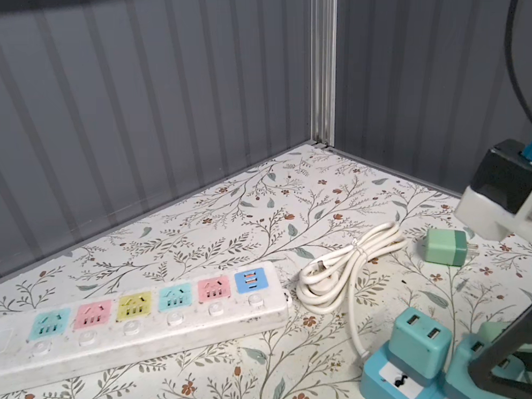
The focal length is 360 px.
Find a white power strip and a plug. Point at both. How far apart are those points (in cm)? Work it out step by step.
White power strip: at (43, 346), depth ≈ 34.6 cm
Plug: at (421, 339), depth ≈ 27.4 cm
Offset across the image ≈ 33.6 cm
Depth offset = 34.6 - 27.4 = 7.2 cm
Straight-line distance = sqrt(offset across the image^2 + depth offset^2) = sqrt(33.6^2 + 7.2^2) = 34.4 cm
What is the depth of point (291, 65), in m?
0.720
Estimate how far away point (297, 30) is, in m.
0.695
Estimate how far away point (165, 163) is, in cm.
61.5
